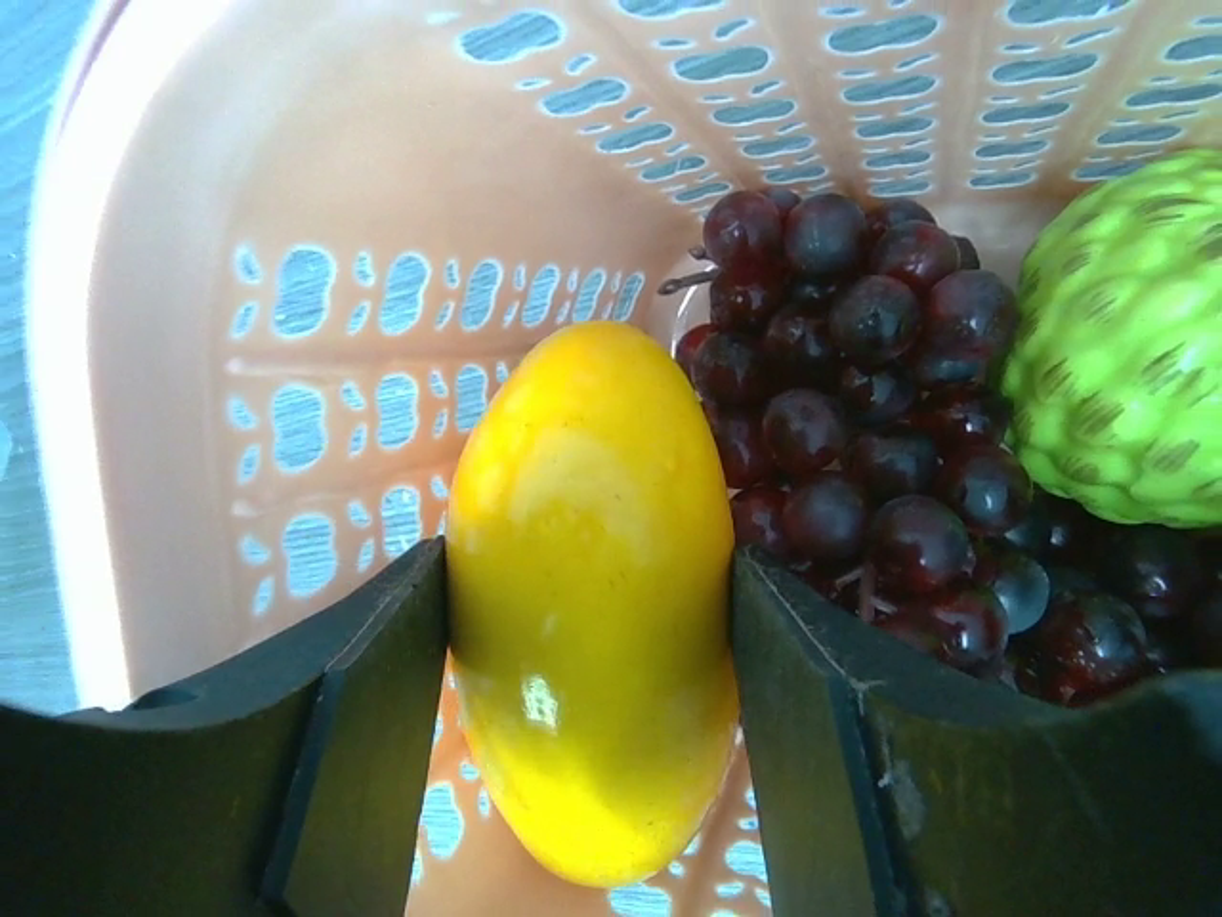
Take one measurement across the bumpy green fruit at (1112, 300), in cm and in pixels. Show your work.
Physical size ≈ 6.8 cm
Edges: (1112, 180), (1112, 520)
Size in the image = 520 - 180 = 340 px
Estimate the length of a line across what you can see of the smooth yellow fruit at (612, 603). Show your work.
Physical size ≈ 5.0 cm
Edges: (451, 611), (729, 598)
Size in the image = sqrt((729 - 451)^2 + (611 - 598)^2) = 278 px
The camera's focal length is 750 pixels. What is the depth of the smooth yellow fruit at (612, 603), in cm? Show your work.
Distance = focal length * physical size / size in the image = 750 * 5.0 / 278 = 13.5 cm
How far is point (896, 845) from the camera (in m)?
0.07
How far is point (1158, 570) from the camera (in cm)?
16.1
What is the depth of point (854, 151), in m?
0.15
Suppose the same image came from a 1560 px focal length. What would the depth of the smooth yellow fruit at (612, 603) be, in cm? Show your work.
Distance = focal length * physical size / size in the image = 1560 * 5.0 / 278 = 28.1 cm
